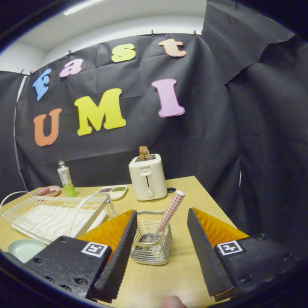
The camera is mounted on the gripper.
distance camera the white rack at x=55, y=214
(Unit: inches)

Maybe 14.0 inches.

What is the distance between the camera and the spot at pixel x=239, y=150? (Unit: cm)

Estimated at 78.5 centimeters.

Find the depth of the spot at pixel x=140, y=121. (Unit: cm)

Its depth is about 80.2 centimeters.

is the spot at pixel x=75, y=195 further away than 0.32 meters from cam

Yes.

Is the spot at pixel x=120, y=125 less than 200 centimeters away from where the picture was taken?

Yes.

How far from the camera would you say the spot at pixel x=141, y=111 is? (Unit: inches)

The depth is 31.4 inches.

